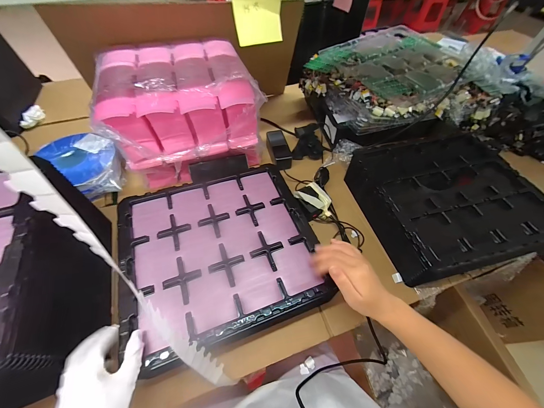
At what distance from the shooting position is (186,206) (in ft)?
1.69

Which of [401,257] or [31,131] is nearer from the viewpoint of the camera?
[401,257]

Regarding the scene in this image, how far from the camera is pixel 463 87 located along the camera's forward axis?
66.1 centimetres

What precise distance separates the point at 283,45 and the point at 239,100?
15.82 inches

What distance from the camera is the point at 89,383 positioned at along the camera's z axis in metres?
0.29

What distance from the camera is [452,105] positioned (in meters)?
0.65

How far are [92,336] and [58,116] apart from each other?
0.85m

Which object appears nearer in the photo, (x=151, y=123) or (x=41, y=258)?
(x=41, y=258)

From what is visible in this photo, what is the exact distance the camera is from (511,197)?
1.701 ft

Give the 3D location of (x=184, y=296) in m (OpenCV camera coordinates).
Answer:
(-0.154, 0.162, 0.406)

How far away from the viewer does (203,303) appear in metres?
0.40

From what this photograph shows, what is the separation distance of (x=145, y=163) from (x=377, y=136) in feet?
2.16

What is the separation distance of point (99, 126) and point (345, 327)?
61.9 centimetres

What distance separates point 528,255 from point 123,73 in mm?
1012

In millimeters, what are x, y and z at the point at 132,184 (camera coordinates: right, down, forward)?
(-387, -55, 641)

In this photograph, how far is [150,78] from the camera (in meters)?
0.48

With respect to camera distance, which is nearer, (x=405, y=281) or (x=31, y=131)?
(x=405, y=281)

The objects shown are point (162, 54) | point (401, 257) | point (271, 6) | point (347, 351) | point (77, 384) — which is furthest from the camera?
point (347, 351)

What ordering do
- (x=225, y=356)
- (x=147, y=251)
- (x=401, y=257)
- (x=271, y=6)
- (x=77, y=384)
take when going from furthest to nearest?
(x=401, y=257), (x=147, y=251), (x=225, y=356), (x=271, y=6), (x=77, y=384)

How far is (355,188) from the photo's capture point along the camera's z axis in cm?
62.5

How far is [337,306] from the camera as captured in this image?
18.79 inches

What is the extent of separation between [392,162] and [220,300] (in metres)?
0.52

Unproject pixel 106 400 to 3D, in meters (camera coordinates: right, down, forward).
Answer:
(-0.207, 0.245, 0.289)
